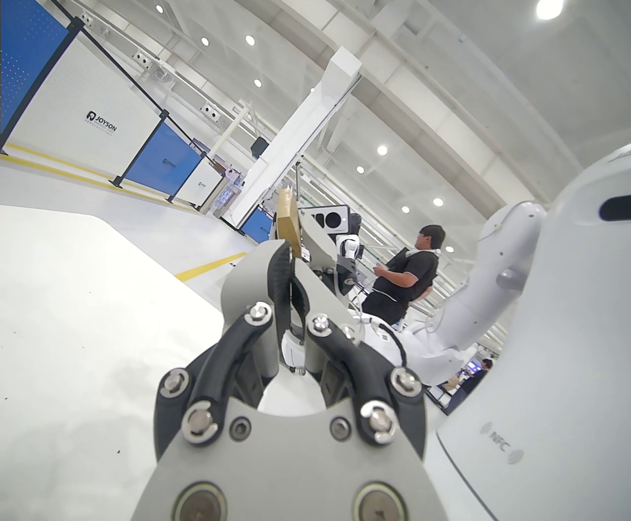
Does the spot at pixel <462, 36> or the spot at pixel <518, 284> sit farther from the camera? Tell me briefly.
The spot at pixel <462, 36> sits farther back.
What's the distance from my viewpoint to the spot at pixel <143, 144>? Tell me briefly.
The depth is 2.90 meters.
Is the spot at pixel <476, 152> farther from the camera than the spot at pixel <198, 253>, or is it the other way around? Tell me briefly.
The spot at pixel <476, 152> sits farther back.
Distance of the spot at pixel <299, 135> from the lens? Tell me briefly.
5.91 meters or so.
